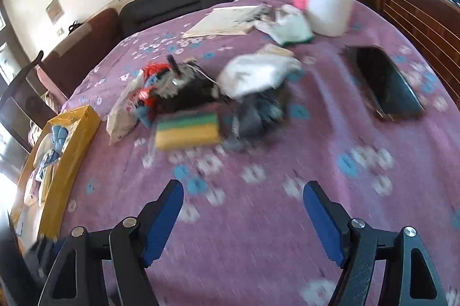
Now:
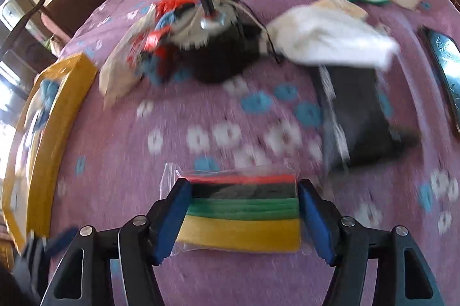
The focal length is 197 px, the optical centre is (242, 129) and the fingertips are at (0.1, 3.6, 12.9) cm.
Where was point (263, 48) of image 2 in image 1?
[215, 93]
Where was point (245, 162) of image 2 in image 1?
[205, 165]
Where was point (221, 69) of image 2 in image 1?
[188, 110]
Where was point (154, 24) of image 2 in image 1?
[144, 84]
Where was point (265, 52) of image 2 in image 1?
[217, 96]
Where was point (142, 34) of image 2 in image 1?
[135, 91]
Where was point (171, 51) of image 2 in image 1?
[156, 102]
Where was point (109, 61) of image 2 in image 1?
[115, 109]
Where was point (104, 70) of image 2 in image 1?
[111, 115]
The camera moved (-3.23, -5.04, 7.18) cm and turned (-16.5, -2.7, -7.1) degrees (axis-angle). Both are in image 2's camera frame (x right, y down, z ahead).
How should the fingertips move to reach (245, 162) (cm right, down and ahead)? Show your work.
Match in image 1: (205, 165)
Lens distortion: small
Without the rotation = (205, 165) rotated by (16.5, 2.7, 7.1) degrees = (214, 104)
Parallax in y = 104 − 162 = -58 px
Pixels from centre = 104 − 129 = -25 px
Depth = (focal length × move down − pixels from centre × move ahead) ÷ parallax = (197 × (-5.04) − (-25) × 7.18) ÷ (-58) = (-992.88 − (-179.5)) ÷ (-58) = -813.38 ÷ (-58) = 14.0 cm
Right of the camera = (x − centre x) × depth ÷ focal length = (245 − 242) × 14.0 ÷ 197 = 0.2 cm
Down from the camera = (y − centre y) × depth ÷ focal length = (162 − 129) × 14.0 ÷ 197 = 2.3 cm
Offset = (right, down, depth) − fingertips = (0.2, 2.3, 14.0) − (0.1, 3.6, 12.9) = (0.1, -1.3, 1.1) cm
Between the fingers? maybe
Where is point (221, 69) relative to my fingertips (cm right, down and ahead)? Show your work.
Match in image 1: (188, 110)
Lens distortion: small
Without the rotation = (188, 110) rotated by (16.5, 2.7, 7.1) degrees = (201, 43)
Parallax in y = 43 − 69 = -26 px
Pixels from centre = 43 − 129 = -86 px
Depth = (focal length × move down − pixels from centre × move ahead) ÷ parallax = (197 × (-5.04) − (-86) × 7.18) ÷ (-26) = (-992.88 − (-617.48)) ÷ (-26) = -375.4 ÷ (-26) = 14.4 cm
Right of the camera ≈ -1.7 cm
Down from the camera ≈ -4.6 cm
Offset = (right, down, depth) − fingertips = (-1.7, -4.6, 14.4) − (0.1, 3.6, 12.9) = (-1.8, -8.2, 1.5) cm
Between the fingers? no
